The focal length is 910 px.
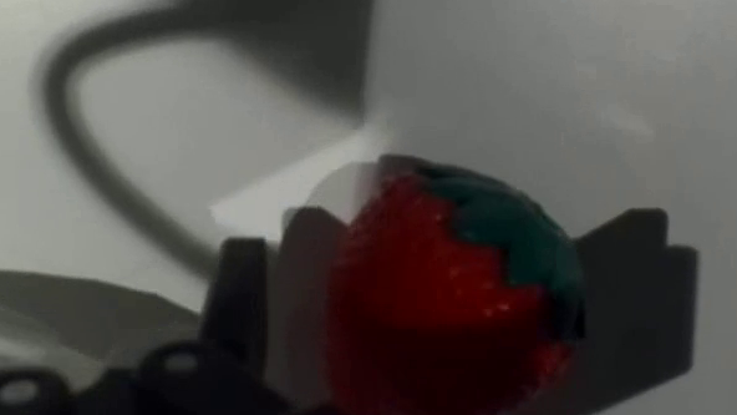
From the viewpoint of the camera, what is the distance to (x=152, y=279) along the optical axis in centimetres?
18.5

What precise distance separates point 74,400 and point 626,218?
0.119 m

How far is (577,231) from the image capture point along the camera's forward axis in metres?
0.189

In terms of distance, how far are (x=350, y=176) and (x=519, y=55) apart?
4.1cm

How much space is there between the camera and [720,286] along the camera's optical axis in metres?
0.195

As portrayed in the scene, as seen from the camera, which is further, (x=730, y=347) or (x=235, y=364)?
(x=730, y=347)

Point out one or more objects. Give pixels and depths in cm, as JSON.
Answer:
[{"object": "strawberry", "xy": [448, 303], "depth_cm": 15.1}]

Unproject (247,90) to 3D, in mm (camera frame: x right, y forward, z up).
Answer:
(-24, 175, 23)

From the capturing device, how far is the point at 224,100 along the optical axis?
17.5 cm

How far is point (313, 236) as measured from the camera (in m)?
0.185

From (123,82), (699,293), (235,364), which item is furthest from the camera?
(699,293)

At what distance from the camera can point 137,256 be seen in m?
0.184

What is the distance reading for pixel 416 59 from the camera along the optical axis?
176 millimetres

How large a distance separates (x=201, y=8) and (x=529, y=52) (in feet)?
0.209

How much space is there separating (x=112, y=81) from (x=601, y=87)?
0.312 feet

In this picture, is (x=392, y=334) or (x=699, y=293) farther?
(x=699, y=293)

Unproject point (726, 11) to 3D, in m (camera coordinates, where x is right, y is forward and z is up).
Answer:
(0.069, 0.177, 0.038)

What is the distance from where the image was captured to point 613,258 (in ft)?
0.628
